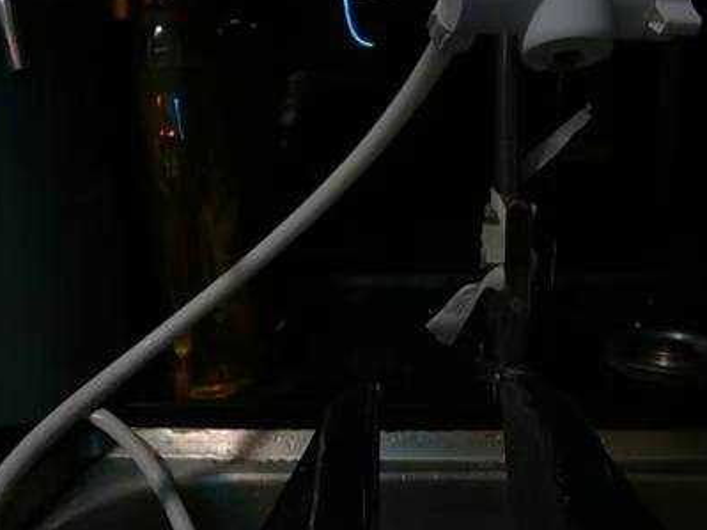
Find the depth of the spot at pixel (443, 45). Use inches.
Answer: Roughly 11.6 in
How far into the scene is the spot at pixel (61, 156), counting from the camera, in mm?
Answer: Roughly 400 mm
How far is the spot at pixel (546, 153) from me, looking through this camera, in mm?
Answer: Roughly 429 mm
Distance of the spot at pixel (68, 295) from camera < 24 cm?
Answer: No
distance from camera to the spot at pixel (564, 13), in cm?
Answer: Roughly 26.6 cm
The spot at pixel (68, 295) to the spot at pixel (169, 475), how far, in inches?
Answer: Roughly 4.6 in
